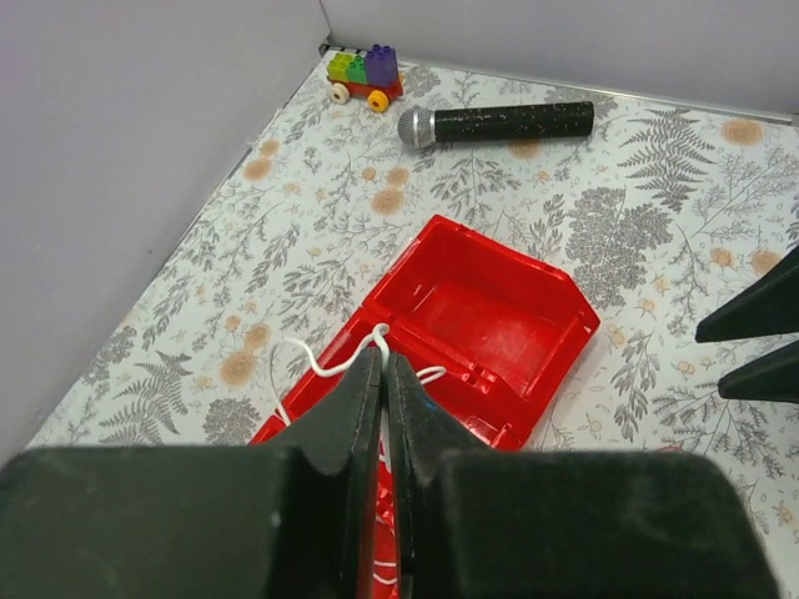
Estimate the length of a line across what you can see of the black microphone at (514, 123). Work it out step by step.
Actual size ≈ 23.0 cm
Opposite edges: (397, 128), (593, 120)
Size in the image = √((593 − 397)² + (128 − 120)²) = 196 px
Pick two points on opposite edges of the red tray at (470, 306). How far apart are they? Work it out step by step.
Actual size ≈ 18.4 cm
Opposite edges: (374, 287), (563, 375)
Size in the image = √((563 − 374)² + (375 − 287)²) = 208 px
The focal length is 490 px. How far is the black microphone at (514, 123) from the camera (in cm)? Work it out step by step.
Depth = focal length × actual size ÷ size in the image = 490 × 23.0 ÷ 196 = 57.5 cm
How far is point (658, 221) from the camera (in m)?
0.517
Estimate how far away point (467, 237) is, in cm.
46.2
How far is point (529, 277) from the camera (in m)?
0.447
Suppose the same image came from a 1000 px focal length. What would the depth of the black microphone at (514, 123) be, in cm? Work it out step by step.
Depth = focal length × actual size ÷ size in the image = 1000 × 23.0 ÷ 196 = 117.3 cm
